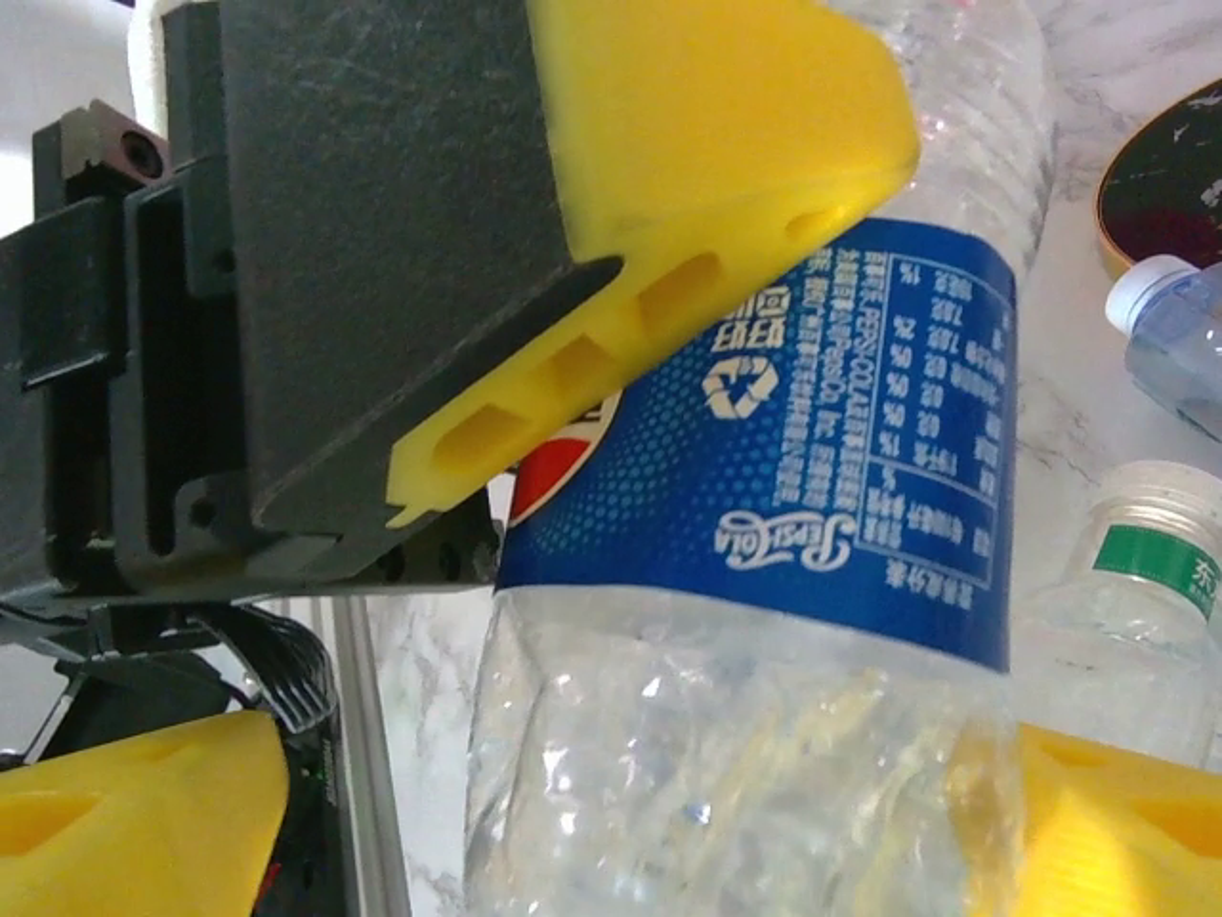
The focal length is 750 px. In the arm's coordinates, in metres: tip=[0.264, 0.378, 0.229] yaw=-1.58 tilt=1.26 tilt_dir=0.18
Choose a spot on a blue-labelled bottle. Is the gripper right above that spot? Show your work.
Blue-labelled bottle: pixel (802, 478)
Where the gripper would land: (615, 754)
Error right in the image ~ 0.036 m
Error up in the image ~ 0.009 m
Image right, in the arm's axes = (cos(yaw), sin(yaw)) = (cos(-1.58), sin(-1.58)) = (-0.009, -1.000)
Image up, in the arm's axes = (-sin(yaw), cos(yaw)) = (1.000, -0.009)
Move = error right * image right + error up * image up = 0.036 * (-0.009, -1.000) + 0.009 * (1.000, -0.009) = (0.009, -0.036) m
Target = tip + move = (0.264, 0.378) + (0.009, -0.036) = (0.273, 0.342) m
Distance to move = sqrt(0.009**2 + (-0.036)**2) = 0.037 m
Lined up (within 0.02 m)? 0.037 >= 0.02, so no
